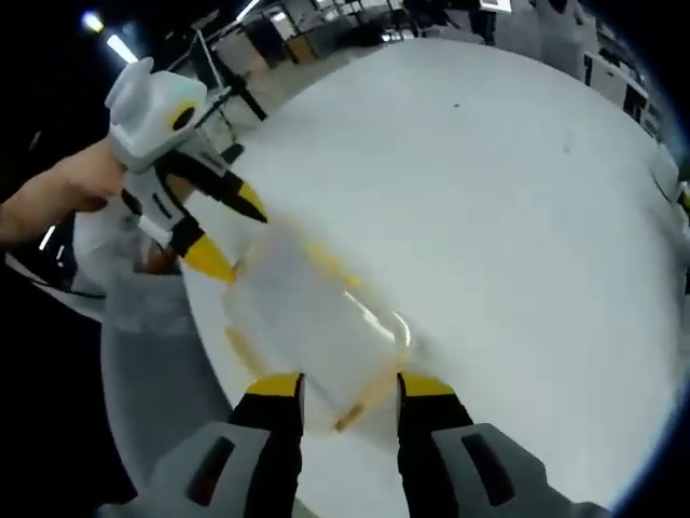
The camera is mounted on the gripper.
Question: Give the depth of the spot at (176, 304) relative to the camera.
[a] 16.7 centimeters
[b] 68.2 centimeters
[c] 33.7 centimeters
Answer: [c]

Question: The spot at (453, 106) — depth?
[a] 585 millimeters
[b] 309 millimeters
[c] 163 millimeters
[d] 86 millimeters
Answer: [b]

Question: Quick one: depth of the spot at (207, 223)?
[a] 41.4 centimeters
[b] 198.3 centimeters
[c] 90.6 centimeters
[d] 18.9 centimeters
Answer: [a]

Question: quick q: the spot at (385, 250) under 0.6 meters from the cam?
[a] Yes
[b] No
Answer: [a]

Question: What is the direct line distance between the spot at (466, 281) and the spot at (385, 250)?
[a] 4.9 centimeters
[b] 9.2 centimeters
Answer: [b]

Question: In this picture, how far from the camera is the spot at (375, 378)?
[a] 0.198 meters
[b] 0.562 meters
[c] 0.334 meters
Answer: [a]

